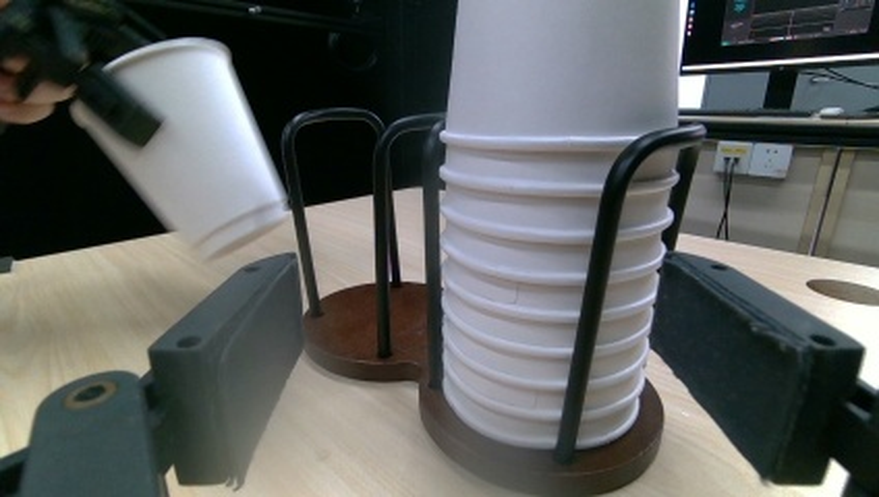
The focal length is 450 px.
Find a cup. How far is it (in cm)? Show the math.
Pixel: (202, 172)
Edges: (135, 53), (233, 249)
Size in the image = √((233 - 135)² + (249 - 53)²) = 219 px
Actual size ≈ 11.4 cm
Distance = focal length · actual size / size in the image = 450 · 11.4 / 219 = 23.4 cm
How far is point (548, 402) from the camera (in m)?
0.16
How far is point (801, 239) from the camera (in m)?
1.21
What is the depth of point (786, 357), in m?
0.07
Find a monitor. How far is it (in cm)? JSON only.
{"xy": [780, 36], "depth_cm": 138.3}
